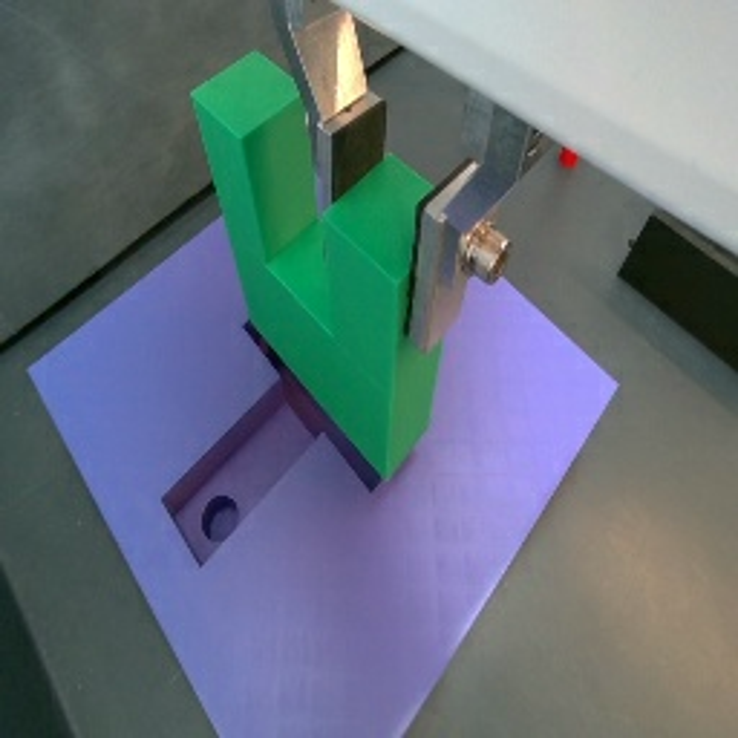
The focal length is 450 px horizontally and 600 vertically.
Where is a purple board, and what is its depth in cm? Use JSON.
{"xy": [335, 609], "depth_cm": 19.7}
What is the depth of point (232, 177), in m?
0.17
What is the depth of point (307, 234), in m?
0.20
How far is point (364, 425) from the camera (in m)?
0.19
